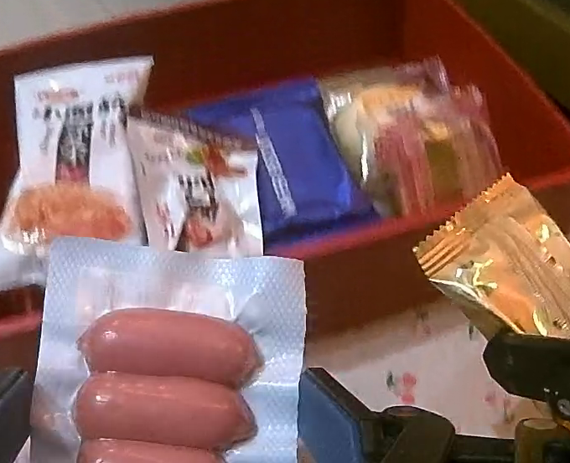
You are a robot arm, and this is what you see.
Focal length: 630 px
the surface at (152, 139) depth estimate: 10.8 inches
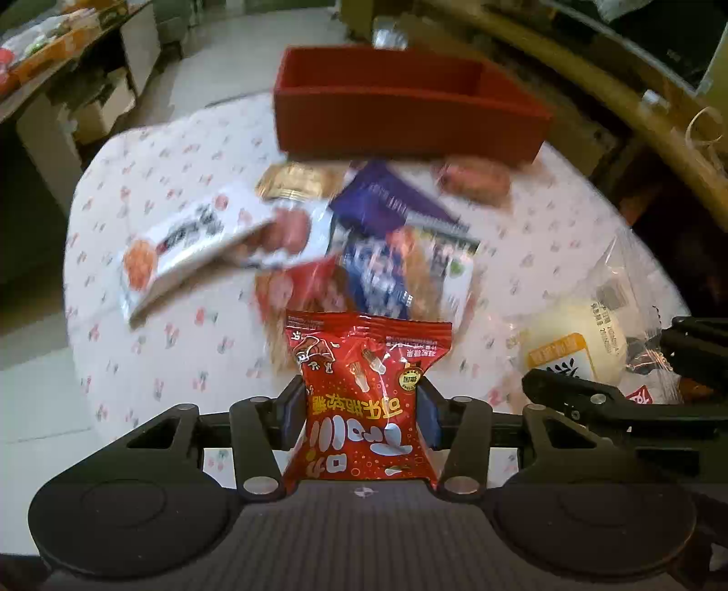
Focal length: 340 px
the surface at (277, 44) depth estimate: 48.2 inches
